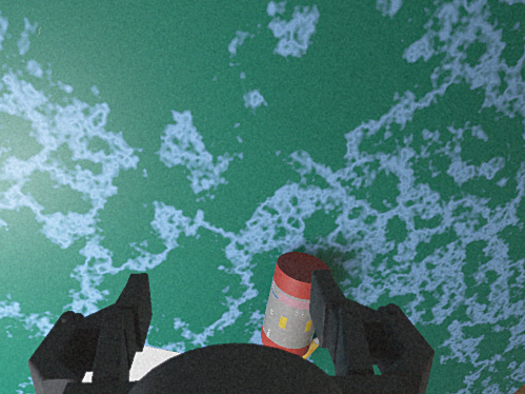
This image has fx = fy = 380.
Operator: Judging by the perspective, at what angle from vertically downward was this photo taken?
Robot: 27°
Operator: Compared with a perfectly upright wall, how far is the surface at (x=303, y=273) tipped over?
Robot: 0°
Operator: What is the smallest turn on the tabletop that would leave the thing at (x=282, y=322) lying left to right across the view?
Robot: 80°
